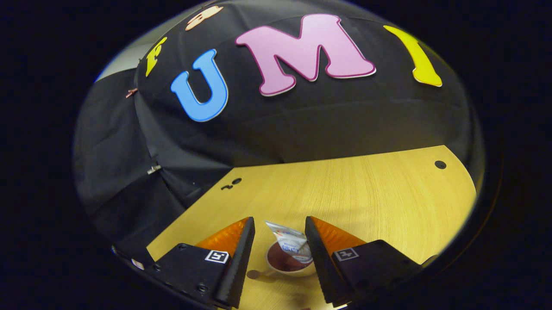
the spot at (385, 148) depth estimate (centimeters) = 38.9
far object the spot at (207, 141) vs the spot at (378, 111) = spot at (207, 141)
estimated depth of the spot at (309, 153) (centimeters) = 53.8
